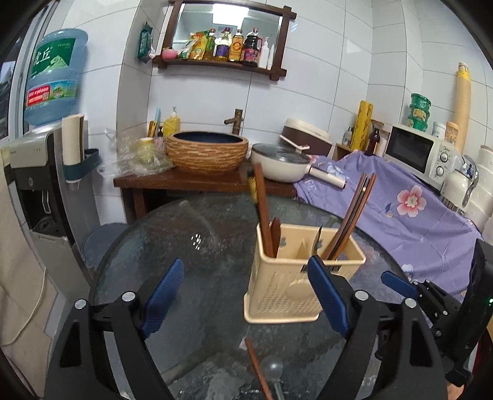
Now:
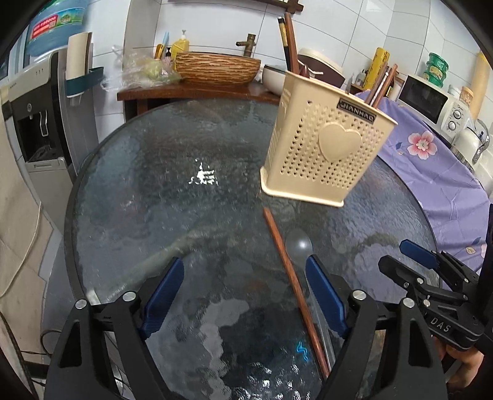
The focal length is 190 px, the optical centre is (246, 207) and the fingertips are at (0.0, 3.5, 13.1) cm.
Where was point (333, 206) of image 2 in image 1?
[309, 321]
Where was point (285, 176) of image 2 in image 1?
[262, 312]
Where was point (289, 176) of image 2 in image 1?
[264, 312]
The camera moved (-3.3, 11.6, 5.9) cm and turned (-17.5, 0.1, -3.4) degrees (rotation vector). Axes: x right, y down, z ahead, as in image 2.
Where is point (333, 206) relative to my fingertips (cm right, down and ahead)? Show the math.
In image 1: (309, 321)
Lens distortion: too large to triangulate
Estimated depth ≈ 26.8 cm
Right of the camera ≈ 13.4 cm
Down from the camera ≈ -0.1 cm
Offset = (right, down, depth) - fingertips = (13.4, -0.1, 26.8) - (0.0, 3.5, 13.1) = (13.4, -3.6, 13.7) cm
Would closing now pinch that exact spot? no
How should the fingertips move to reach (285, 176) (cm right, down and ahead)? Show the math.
In image 1: (262, 312)
Lens distortion: too large to triangulate
Estimated depth ≈ 23.4 cm
Right of the camera ≈ 5.0 cm
Down from the camera ≈ -3.9 cm
Offset = (right, down, depth) - fingertips = (5.0, -3.9, 23.4) - (0.0, 3.5, 13.1) = (5.0, -7.4, 10.3) cm
Would closing now pinch that exact spot? no
